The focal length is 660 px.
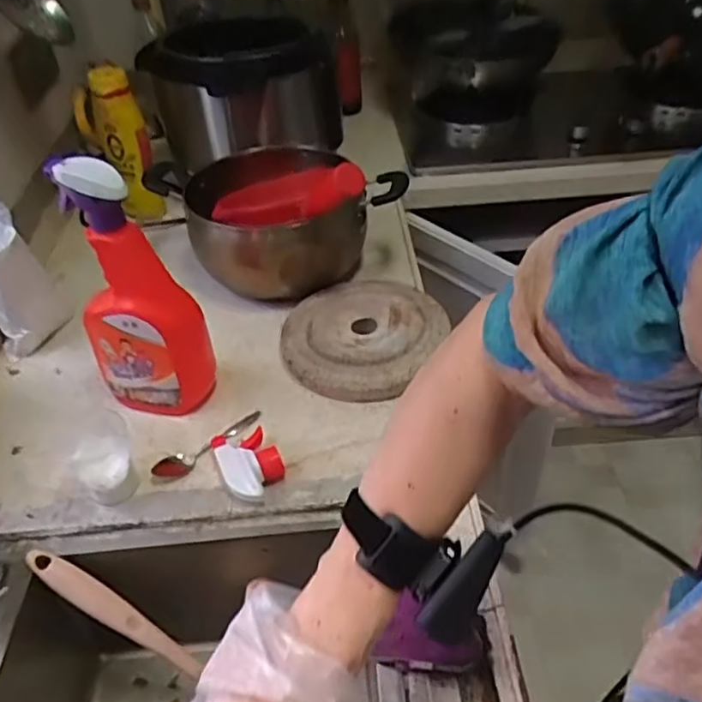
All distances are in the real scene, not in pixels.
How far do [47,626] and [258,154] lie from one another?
2.336 ft

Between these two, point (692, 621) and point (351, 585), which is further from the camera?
point (351, 585)

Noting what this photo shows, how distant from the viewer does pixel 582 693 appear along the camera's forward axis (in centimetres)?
136.5

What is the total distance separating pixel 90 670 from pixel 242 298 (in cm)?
48.9

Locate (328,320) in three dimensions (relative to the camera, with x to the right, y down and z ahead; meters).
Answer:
(-0.028, -0.039, 0.836)

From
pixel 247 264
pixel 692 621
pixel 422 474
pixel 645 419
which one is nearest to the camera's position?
pixel 692 621

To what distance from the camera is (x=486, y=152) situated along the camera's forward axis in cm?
143.9

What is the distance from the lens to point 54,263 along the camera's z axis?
1008 mm

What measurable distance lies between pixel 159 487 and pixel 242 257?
13.13 inches

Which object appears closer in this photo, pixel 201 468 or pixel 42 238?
pixel 201 468

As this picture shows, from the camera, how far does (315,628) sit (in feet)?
1.28

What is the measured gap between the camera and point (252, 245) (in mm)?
862

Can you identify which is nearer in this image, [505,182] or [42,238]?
[42,238]

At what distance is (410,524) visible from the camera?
15.09 inches

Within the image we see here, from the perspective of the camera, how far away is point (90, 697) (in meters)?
0.71

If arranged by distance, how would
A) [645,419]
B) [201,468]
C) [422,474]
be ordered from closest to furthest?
[645,419] < [422,474] < [201,468]

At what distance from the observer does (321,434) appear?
2.370 feet

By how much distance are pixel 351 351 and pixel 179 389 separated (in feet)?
0.67

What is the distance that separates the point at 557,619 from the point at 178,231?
1132mm

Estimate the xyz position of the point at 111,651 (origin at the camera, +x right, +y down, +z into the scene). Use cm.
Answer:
(-26.1, 32.6, 72.6)

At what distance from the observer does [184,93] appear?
102.1 cm

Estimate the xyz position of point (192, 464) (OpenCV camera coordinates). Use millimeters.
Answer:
(-168, 120, 706)

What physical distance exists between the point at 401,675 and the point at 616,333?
0.36m
